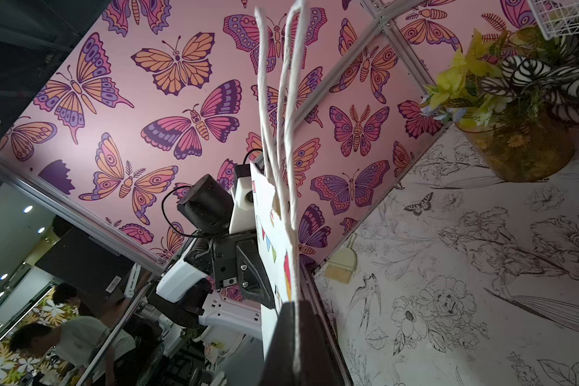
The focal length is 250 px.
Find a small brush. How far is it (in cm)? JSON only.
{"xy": [341, 266], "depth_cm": 78.9}
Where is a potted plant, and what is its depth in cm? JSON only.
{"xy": [514, 107], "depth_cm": 46.4}
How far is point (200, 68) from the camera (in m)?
0.708
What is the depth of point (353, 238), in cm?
82.7
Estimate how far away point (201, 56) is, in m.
0.700
